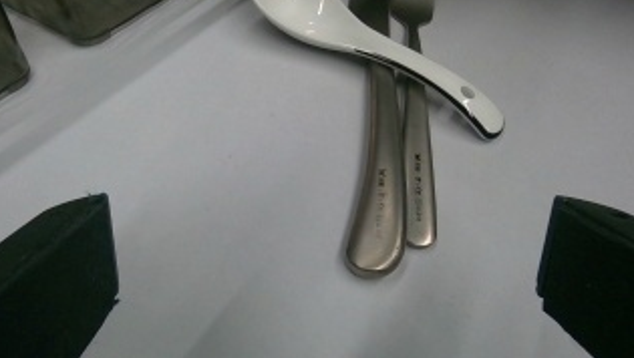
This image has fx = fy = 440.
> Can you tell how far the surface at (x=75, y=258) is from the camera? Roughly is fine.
~3 inches.
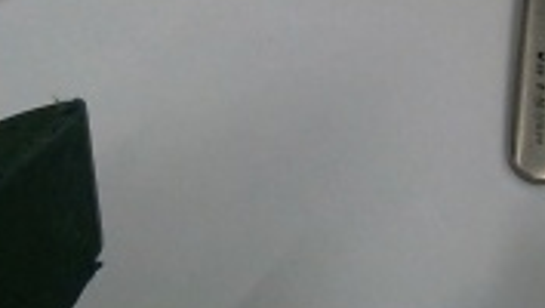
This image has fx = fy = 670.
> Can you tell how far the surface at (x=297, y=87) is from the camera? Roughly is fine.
~6 inches.
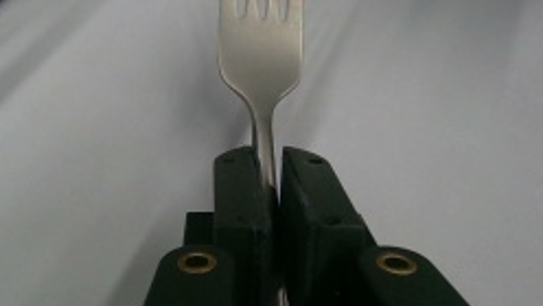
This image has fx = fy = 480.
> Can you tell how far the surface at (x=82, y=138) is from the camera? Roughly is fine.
~5 inches.
